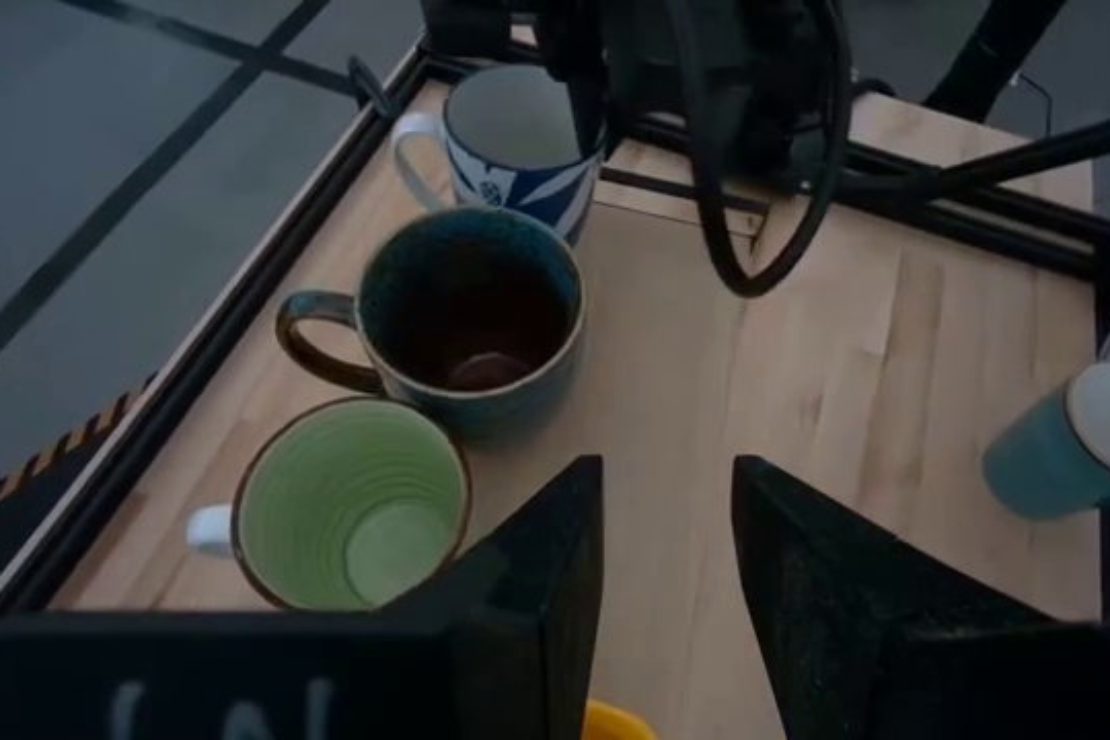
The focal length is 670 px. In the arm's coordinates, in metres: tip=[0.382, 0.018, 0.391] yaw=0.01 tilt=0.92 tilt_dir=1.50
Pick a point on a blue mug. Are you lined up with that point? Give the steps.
Blue mug: at (463, 309)
Spot straight below the gripper: (575, 720)
Gap right in the image ~ -0.073 m
Gap up in the image ~ 0.174 m
Image right, in the arm's axes = (cos(yaw), sin(yaw)) = (cos(0.01), sin(0.01)) = (1.000, 0.010)
Image up, in the arm's axes = (-sin(yaw), cos(yaw)) = (-0.010, 1.000)
Move = gap right * image right + gap up * image up = -0.073 * (1.000, 0.010) + 0.174 * (-0.010, 1.000) = (-0.075, 0.173) m
Goal = tip + move = (0.382, 0.018) + (-0.075, 0.173) = (0.307, 0.191) m
Distance to move = sqrt((-0.075)**2 + 0.173**2) = 0.189 m
Lined up (within 0.02 m)? 0.189 >= 0.02, so no
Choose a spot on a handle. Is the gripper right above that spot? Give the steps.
Handle: at (313, 305)
Spot straight below the gripper: (575, 720)
Gap right in the image ~ -0.130 m
Gap up in the image ~ 0.138 m
Image right, in the arm's axes = (cos(yaw), sin(yaw)) = (cos(0.01), sin(0.01)) = (1.000, 0.010)
Image up, in the arm's axes = (-sin(yaw), cos(yaw)) = (-0.010, 1.000)
Move = gap right * image right + gap up * image up = -0.130 * (1.000, 0.010) + 0.138 * (-0.010, 1.000) = (-0.131, 0.137) m
Goal = tip + move = (0.382, 0.018) + (-0.131, 0.137) = (0.251, 0.155) m
Distance to move = sqrt((-0.131)**2 + 0.137**2) = 0.190 m
Lined up (within 0.02 m)? 0.190 >= 0.02, so no
